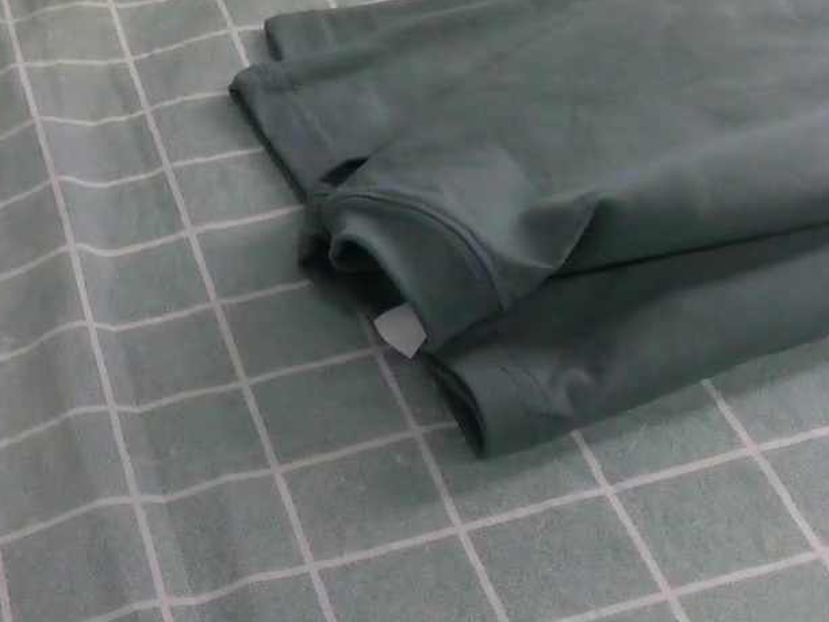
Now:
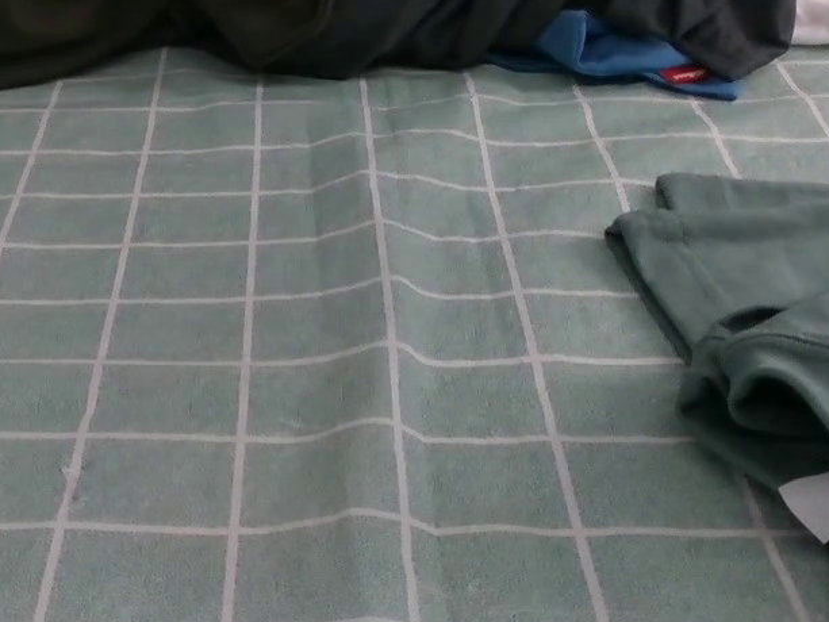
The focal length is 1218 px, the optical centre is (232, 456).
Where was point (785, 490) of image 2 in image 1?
[378, 322]
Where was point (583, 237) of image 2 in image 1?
[212, 97]
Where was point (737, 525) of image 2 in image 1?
[356, 347]
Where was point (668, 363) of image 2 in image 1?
[293, 211]
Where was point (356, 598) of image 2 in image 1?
[87, 485]
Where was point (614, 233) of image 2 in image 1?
[236, 90]
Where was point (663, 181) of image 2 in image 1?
[270, 25]
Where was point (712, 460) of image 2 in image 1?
[334, 294]
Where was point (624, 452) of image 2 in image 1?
[268, 303]
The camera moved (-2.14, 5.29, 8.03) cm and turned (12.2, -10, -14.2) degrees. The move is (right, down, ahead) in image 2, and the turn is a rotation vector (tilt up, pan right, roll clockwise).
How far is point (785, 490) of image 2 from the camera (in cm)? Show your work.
Same point in image 1: (378, 322)
Lens distortion: small
Corrected for the turn = (378, 322) rotated by (-12.2, 10, 14.2) degrees = (597, 649)
Disparity in x = 597 - 785 = -188 px
Pixels from centre = 597 - 232 = 365 px
Depth = (focal length * move right - pixels from centre * move ahead) / disparity = (1218 * (-2.14) - 365 * 8.03) / (-188) = (-2606.52 - 2930.95) / (-188) = -5537.47 / (-188) = 29.5 cm
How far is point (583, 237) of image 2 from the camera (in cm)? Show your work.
Same point in image 1: (212, 97)
Lens distortion: small
Corrected for the turn = (212, 97) rotated by (-12.2, 10, 14.2) degrees = (477, 392)
Disparity in y = 392 - 237 = 155 px
Pixels from centre = 392 - 456 = -64 px
Depth = (focal length * move down - pixels from centre * move ahead) / disparity = (1218 * 5.29 - (-64) * 8.03) / 155 = (6443.22 - (-513.92)) / 155 = 6957.14 / 155 = 44.9 cm
